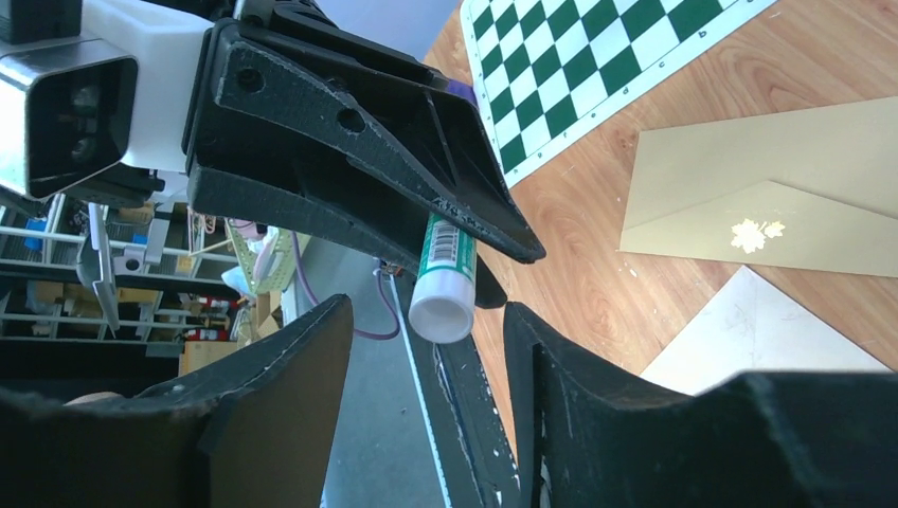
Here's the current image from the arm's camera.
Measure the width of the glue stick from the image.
Roughly 0.018 meters.
